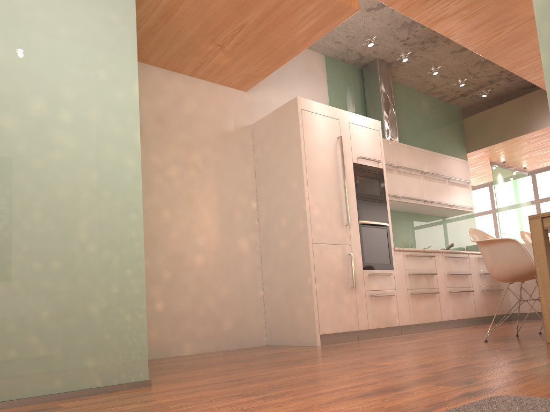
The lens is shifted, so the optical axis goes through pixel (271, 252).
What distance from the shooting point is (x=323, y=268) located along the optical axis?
4257mm

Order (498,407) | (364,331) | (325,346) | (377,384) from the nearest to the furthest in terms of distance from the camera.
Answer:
(498,407), (377,384), (325,346), (364,331)

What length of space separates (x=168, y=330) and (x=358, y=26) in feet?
12.7

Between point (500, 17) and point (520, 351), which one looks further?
point (500, 17)

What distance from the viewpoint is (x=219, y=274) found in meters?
4.43

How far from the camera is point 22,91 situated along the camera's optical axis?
2.10m

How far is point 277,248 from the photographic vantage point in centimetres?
455

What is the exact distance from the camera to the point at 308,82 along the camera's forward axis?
18.2 feet

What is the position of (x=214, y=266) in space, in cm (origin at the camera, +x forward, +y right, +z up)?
(441, -53, -13)

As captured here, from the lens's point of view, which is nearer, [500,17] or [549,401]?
[549,401]

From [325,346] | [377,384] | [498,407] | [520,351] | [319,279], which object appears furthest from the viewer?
[319,279]

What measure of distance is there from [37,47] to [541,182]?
11296 mm

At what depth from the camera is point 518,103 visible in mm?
6937

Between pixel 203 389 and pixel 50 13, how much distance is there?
1.88 meters

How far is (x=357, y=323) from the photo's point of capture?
174 inches

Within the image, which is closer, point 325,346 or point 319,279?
point 325,346

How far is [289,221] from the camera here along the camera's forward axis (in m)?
4.42

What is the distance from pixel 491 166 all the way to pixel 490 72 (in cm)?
199

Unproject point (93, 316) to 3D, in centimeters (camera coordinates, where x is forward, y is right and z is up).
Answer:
(215, -81, -29)

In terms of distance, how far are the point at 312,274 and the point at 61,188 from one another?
246 cm

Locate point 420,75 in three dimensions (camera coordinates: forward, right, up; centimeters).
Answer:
(649, 204, 242)

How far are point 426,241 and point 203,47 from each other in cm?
398

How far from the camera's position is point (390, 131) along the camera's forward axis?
5887 millimetres
